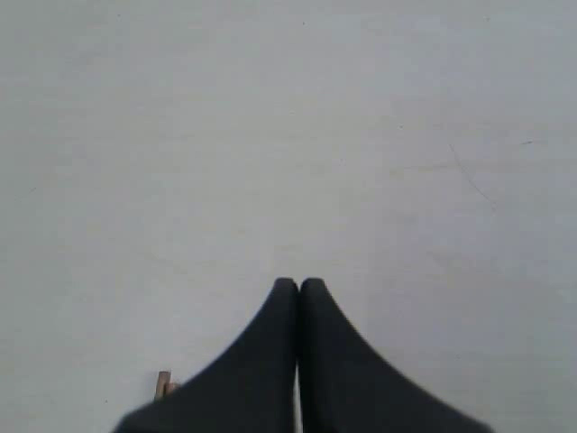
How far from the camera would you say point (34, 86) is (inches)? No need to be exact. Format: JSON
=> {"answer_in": 13}
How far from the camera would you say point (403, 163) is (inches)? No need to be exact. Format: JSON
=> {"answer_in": 11}
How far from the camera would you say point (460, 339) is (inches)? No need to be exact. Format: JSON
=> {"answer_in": 10}
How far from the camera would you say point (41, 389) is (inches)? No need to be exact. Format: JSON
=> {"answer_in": 10}
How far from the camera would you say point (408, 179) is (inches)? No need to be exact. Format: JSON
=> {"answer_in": 11}
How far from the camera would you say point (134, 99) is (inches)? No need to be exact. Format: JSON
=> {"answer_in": 12}
